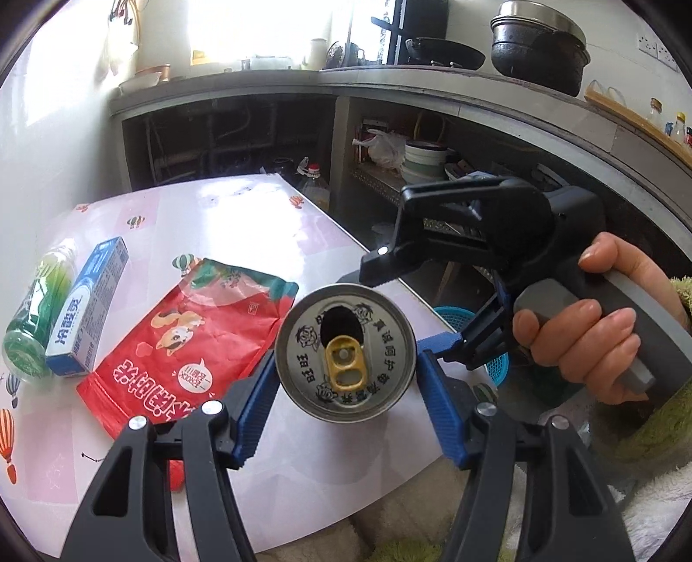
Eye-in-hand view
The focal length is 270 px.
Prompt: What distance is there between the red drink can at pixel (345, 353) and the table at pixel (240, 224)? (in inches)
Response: 12.6 in

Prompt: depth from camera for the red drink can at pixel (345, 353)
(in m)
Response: 0.108 m

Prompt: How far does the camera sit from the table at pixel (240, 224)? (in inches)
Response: 14.3 in

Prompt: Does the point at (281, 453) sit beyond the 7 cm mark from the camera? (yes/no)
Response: Yes

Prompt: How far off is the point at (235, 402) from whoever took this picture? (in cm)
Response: 8.1 cm

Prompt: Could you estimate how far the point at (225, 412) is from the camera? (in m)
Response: 0.072 m

